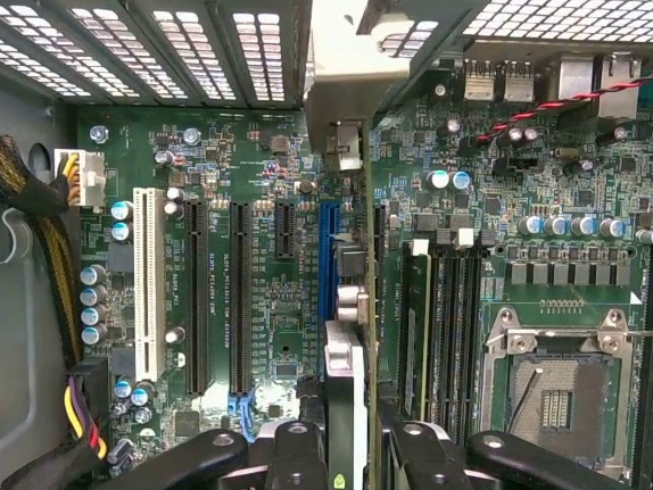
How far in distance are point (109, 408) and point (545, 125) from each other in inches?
9.63

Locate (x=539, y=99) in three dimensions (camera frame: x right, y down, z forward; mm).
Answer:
(96, -66, 205)

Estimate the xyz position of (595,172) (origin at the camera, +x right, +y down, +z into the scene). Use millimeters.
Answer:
(130, -35, 219)

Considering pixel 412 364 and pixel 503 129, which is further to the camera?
pixel 412 364

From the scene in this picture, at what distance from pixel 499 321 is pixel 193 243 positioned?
0.495ft

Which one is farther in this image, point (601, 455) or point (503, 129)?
point (601, 455)

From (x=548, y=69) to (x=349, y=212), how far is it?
0.350 ft

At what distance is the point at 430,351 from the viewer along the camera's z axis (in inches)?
8.48

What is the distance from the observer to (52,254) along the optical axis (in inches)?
7.30

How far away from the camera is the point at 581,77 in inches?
7.39

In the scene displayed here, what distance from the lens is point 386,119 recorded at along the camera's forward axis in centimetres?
21.1

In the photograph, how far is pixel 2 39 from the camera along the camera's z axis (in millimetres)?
126

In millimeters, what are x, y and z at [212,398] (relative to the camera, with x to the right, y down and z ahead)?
(-55, 74, 211)

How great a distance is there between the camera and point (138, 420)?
207mm

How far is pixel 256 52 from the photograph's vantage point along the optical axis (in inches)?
5.46

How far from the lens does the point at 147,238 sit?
0.195 meters

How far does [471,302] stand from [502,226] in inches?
1.56

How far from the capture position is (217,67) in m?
0.152

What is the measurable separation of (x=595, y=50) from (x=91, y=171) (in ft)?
0.701

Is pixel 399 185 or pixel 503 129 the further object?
pixel 399 185

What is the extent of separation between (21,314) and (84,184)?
5.7 cm
